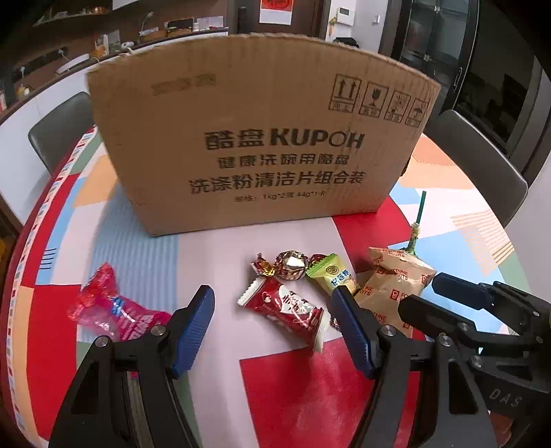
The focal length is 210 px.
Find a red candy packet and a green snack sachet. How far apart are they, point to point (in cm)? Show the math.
Red candy packet: pixel (288, 308), depth ≈ 12.8 cm
Green snack sachet: pixel (336, 277), depth ≈ 14.4 cm
Gap across the image ≈ 3.9 cm
Depth gap = 14.4 - 12.8 = 1.6 cm
Total distance = √(gap across the image² + depth gap²) = √(3.9² + 1.6²) = 4.2 cm
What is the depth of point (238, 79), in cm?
8.2
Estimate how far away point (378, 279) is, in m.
0.135
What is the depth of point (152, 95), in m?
0.077
